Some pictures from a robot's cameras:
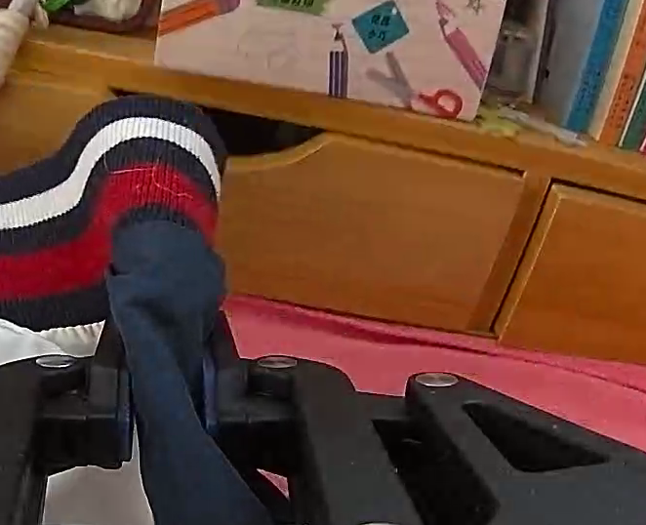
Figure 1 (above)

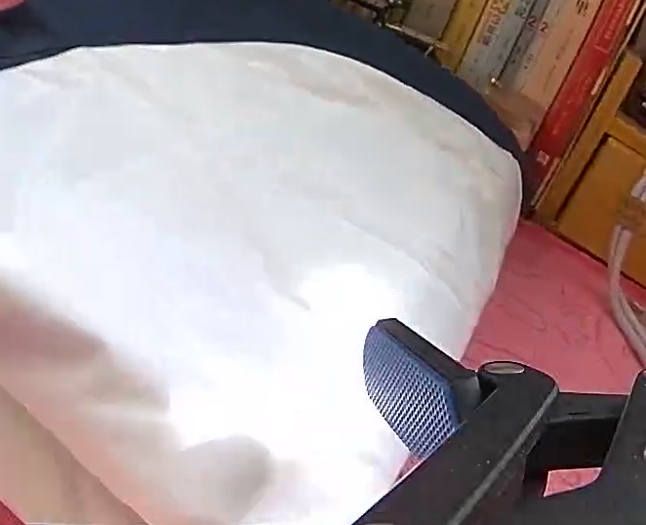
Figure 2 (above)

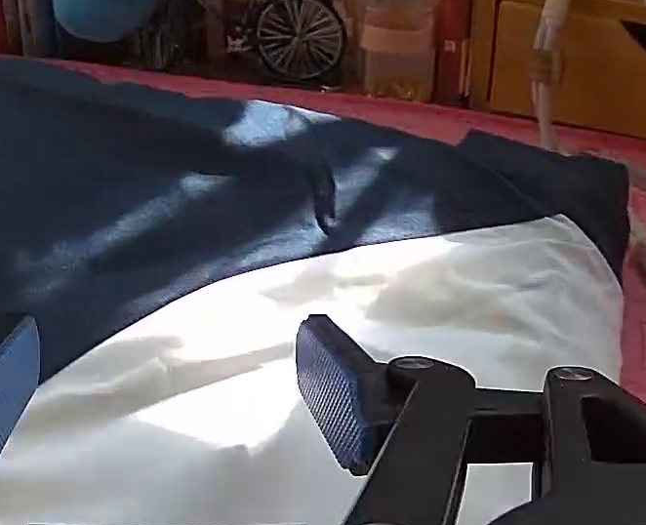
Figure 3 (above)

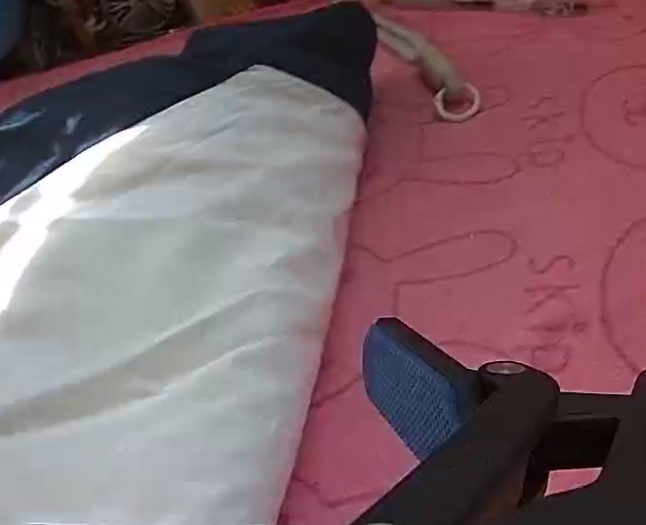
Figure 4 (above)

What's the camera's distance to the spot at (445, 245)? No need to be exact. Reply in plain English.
The picture puts the spot at (445, 245) at a depth of 8 in.
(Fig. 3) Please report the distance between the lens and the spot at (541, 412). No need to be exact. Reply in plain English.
The spot at (541, 412) sits 4 in from the camera.
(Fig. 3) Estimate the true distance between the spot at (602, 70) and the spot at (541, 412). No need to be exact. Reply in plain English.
The Euclidean distance from the spot at (602, 70) to the spot at (541, 412) measures 15 in.
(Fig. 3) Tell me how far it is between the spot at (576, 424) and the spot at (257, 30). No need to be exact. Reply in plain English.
The spot at (576, 424) and the spot at (257, 30) are 18 in apart.
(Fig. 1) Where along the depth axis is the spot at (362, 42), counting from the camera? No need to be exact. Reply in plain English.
The camera sees the spot at (362, 42) at a depth of 10 in.
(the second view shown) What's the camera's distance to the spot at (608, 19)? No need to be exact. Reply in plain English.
The z-distance from the camera to the spot at (608, 19) is 16 in.
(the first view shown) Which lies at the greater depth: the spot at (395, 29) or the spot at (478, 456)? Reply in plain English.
Given the spot at (395, 29) and the spot at (478, 456), the farther one from the lens is the spot at (395, 29).
